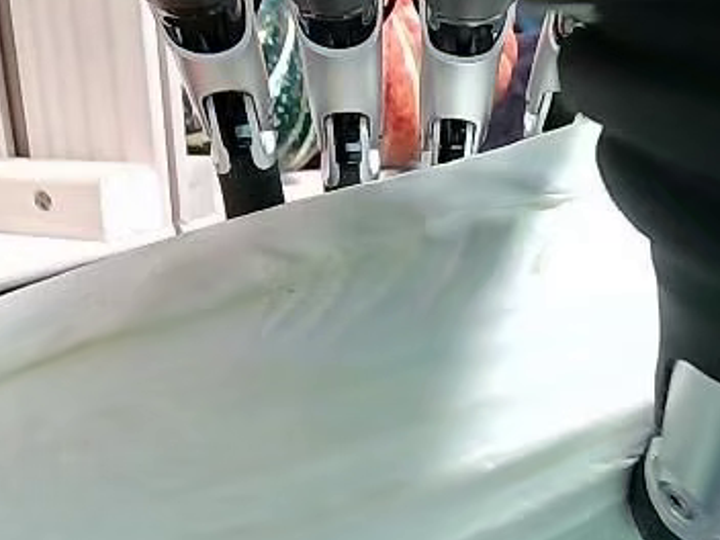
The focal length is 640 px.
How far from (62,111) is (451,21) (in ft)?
0.74

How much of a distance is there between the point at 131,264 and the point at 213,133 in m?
0.04

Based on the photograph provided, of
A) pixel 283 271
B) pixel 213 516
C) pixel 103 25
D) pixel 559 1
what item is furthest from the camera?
pixel 103 25

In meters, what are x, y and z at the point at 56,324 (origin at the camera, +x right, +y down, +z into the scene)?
(-0.056, 0.010, 0.123)

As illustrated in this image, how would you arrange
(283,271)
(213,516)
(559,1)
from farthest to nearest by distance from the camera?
1. (283,271)
2. (213,516)
3. (559,1)

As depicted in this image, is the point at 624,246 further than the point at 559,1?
Yes

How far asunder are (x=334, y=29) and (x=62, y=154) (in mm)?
208

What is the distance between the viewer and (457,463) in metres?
0.10

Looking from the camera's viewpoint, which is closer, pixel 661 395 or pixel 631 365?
pixel 661 395

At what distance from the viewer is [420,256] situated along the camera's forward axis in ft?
0.40

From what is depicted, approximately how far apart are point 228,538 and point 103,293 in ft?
0.18

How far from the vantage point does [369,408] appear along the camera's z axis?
104 mm

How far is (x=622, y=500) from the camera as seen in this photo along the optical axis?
0.10 m

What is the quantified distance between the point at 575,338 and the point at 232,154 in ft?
0.29

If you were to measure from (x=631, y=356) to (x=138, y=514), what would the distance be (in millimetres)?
84

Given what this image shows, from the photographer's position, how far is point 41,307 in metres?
0.12

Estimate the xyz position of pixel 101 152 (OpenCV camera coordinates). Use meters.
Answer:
(-0.112, -0.050, 0.293)

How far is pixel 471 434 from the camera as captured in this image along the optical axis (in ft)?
0.34

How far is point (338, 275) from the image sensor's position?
0.12 m

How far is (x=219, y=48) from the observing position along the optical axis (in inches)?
4.92

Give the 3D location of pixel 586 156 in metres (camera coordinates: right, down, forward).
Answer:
(0.045, -0.022, 0.126)

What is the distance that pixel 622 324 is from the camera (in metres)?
0.11

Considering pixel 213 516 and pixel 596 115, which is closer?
pixel 596 115
